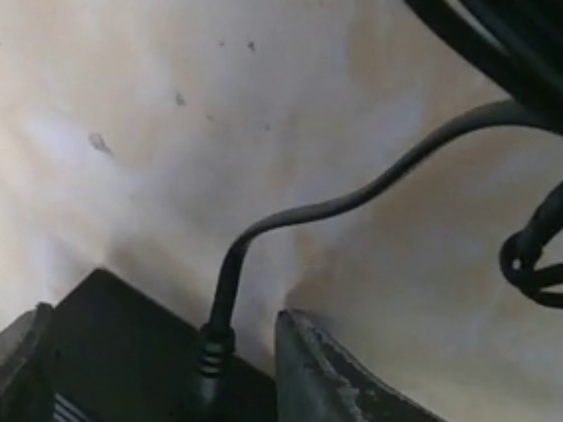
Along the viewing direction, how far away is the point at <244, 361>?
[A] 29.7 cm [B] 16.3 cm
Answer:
B
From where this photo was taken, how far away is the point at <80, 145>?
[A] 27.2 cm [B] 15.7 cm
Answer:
B
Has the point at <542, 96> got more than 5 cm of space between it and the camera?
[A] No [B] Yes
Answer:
B
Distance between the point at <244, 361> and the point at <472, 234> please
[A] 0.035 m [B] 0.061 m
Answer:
B
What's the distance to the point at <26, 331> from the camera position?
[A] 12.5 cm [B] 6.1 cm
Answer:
A
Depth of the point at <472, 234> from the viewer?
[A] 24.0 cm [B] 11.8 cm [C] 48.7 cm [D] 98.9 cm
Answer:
B
